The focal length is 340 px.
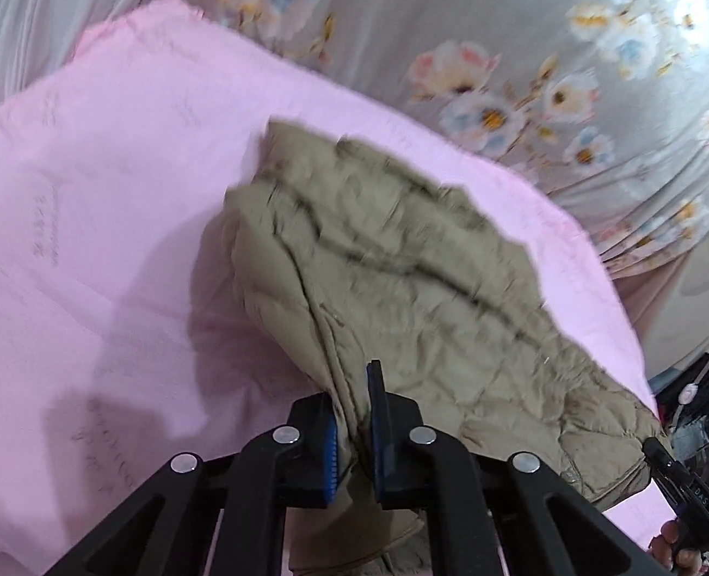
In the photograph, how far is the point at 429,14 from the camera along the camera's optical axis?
52.7 centimetres

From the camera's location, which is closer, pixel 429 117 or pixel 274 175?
pixel 274 175

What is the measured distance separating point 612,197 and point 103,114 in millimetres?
1250

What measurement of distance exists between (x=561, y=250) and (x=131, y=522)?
1.04m

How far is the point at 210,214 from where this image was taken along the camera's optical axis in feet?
1.08

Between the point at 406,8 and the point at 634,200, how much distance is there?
869 mm

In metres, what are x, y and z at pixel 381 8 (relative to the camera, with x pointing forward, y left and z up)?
(0.531, -0.057, 0.593)

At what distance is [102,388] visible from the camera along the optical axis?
7.07 inches

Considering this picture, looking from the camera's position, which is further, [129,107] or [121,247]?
[129,107]

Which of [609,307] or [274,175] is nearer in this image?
[274,175]

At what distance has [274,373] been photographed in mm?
254

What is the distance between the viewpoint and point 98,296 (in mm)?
215

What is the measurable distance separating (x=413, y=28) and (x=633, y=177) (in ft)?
2.53

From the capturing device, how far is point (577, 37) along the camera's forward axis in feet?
1.55

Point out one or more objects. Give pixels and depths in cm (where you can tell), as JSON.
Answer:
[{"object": "grey flowered cloth", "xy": [518, 38], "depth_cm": 52.8}, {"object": "olive quilted jacket", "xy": [410, 278]}, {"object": "pink sheet", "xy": [83, 234], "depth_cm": 23.3}]

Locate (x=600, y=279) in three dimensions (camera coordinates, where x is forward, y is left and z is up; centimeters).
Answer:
(87.7, -79.7, 2.4)

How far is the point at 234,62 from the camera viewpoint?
0.52 metres

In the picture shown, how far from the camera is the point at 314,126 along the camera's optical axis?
565mm
